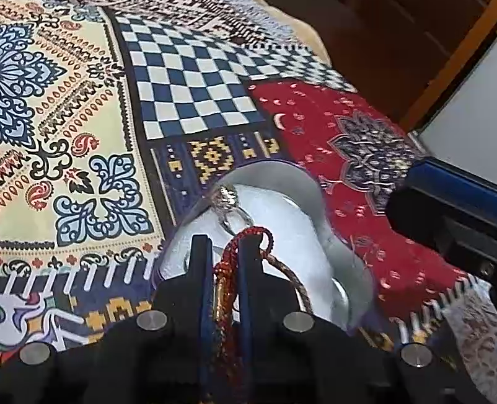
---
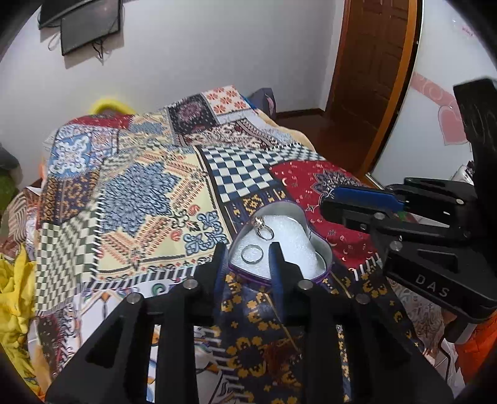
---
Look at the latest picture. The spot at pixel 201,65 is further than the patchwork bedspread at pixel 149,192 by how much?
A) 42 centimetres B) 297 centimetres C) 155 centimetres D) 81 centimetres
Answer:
D
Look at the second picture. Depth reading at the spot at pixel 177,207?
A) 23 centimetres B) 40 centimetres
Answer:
A
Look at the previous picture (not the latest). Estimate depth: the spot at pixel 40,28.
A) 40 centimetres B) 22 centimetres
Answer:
B
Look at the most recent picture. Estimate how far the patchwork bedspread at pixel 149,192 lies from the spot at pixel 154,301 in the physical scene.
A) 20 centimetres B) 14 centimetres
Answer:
A
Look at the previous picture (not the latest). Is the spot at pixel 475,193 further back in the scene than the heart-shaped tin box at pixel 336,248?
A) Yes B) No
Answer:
B
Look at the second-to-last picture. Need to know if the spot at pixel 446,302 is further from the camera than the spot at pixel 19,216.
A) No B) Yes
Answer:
B
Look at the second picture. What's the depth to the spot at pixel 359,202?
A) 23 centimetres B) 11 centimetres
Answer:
B
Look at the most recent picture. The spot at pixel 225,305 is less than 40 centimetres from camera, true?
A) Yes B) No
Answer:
A
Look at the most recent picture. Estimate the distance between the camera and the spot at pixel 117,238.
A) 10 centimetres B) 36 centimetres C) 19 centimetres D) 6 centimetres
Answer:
C
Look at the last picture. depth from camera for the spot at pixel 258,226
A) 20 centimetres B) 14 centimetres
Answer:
A
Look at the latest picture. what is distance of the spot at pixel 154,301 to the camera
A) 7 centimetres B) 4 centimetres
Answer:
A
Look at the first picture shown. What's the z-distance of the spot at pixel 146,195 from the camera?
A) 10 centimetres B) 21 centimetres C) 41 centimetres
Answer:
B
